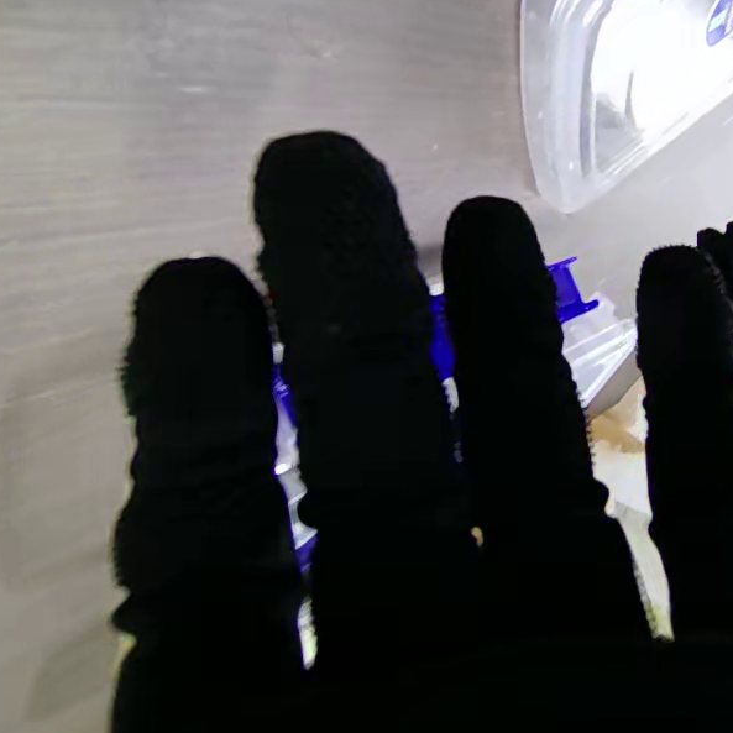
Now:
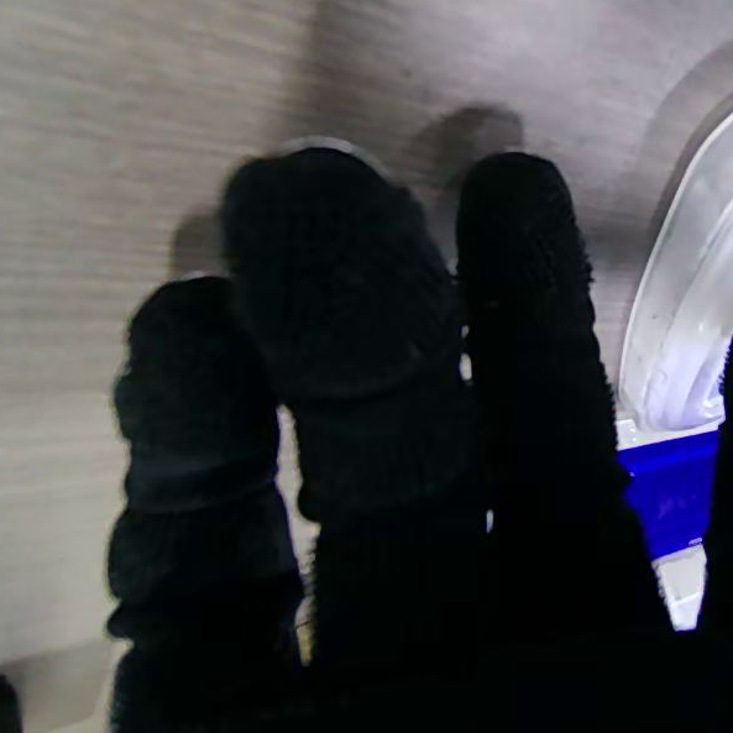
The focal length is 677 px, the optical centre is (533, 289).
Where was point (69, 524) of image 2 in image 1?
out of view
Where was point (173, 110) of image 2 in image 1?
out of view
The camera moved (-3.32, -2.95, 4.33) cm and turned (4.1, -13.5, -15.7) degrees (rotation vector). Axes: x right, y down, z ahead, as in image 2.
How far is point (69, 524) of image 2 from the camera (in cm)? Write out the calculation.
In image 1: out of view, so can't triangulate
Depth ≈ 14.7 cm
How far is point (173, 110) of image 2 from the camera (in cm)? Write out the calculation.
In image 1: out of view, so can't triangulate
Depth ≈ 7.4 cm
